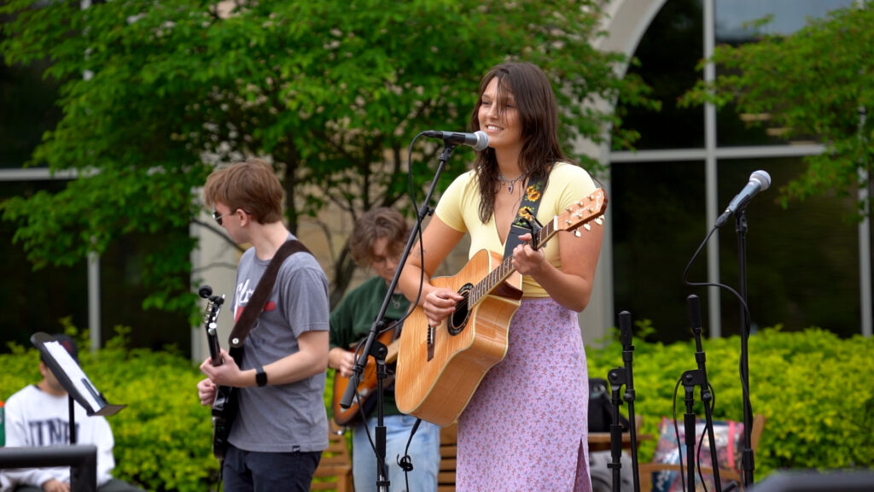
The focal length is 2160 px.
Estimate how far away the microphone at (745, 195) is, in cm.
680.9
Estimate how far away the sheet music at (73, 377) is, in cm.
782.4
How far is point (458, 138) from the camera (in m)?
6.66
